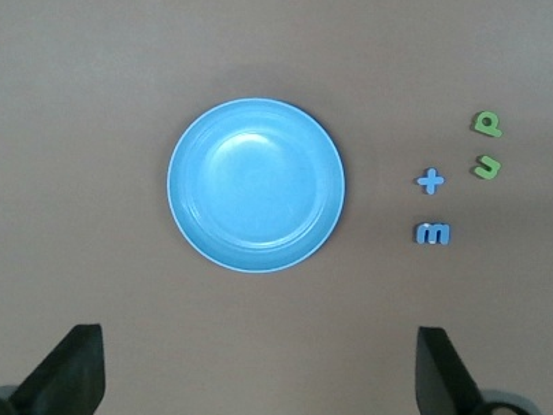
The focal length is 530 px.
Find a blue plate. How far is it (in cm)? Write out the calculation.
Position in the image: (256, 170)
Edge pixels: (167, 185), (344, 185)
Apparent size = 344 - 167 = 177 px
Actual size: about 19.9 cm
Distance from the camera = focal length * actual size / apparent size = 530 * 19.9 / 177 = 59.6 cm
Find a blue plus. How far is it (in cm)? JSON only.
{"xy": [430, 181], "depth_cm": 61.1}
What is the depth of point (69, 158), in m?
0.620
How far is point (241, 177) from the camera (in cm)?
61.4
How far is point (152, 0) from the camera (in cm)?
59.8
